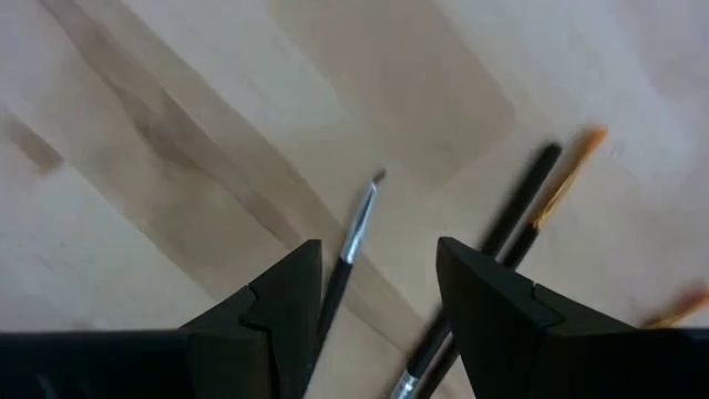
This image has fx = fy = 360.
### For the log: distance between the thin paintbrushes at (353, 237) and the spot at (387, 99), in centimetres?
roughly 5.2 cm

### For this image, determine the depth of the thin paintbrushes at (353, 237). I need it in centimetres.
Depth: 13.7 cm.

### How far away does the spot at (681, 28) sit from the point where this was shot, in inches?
4.8 in.

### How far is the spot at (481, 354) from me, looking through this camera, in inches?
Its depth is about 3.2 in.

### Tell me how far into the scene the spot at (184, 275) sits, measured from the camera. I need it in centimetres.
I'd estimate 13.9 cm.

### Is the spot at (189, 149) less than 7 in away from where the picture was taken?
yes

